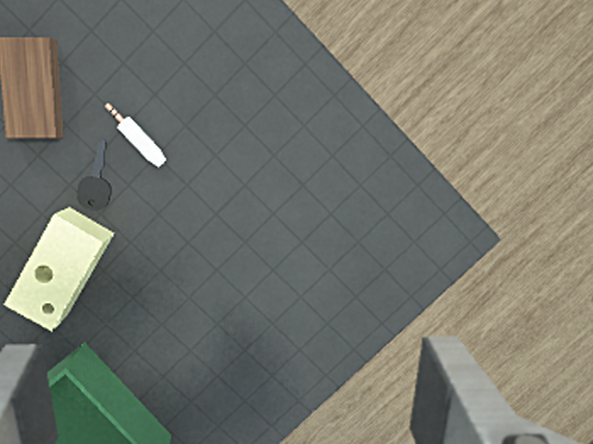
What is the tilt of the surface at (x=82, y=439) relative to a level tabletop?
Roughly 0°

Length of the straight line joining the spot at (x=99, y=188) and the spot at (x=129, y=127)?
Roughly 43 millimeters

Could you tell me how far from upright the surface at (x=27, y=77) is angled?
Roughly 90°

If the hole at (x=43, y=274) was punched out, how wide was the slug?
Roughly 11 millimeters

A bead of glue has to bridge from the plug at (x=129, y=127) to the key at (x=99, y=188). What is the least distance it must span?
Roughly 11 millimeters

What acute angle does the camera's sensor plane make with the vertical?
Roughly 80°

